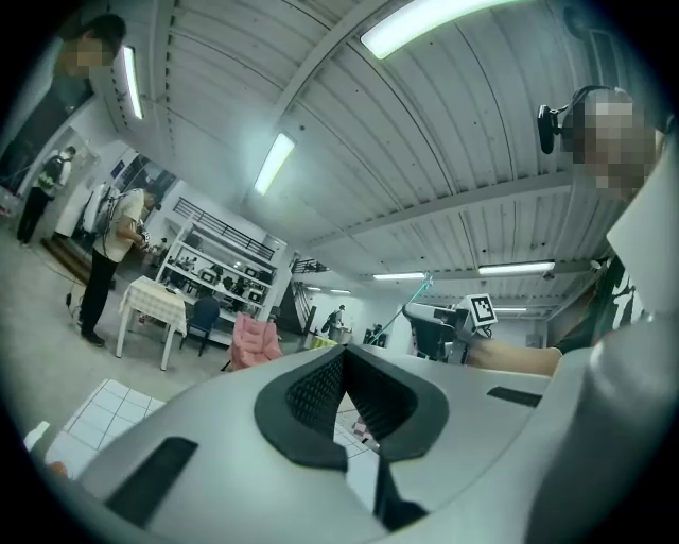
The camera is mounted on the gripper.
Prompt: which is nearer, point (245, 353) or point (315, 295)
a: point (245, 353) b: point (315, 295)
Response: a

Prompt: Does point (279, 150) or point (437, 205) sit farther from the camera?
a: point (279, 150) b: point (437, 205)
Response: b

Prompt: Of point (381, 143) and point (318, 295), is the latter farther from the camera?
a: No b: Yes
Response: b

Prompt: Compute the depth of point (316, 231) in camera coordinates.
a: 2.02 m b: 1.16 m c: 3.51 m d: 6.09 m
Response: c

